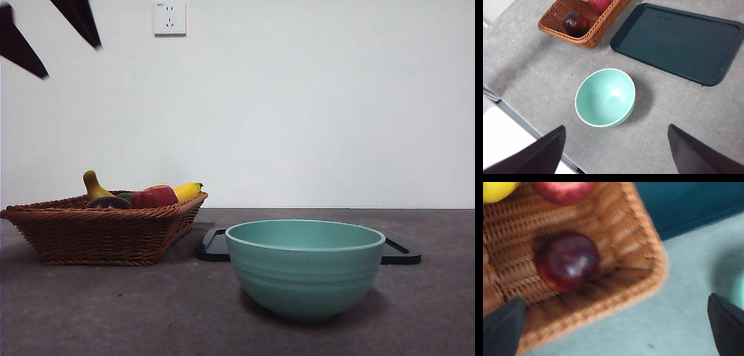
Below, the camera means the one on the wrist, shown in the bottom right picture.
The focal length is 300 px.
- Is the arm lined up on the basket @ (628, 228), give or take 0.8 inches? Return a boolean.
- false
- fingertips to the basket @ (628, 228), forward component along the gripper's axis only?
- 19.9 centimetres
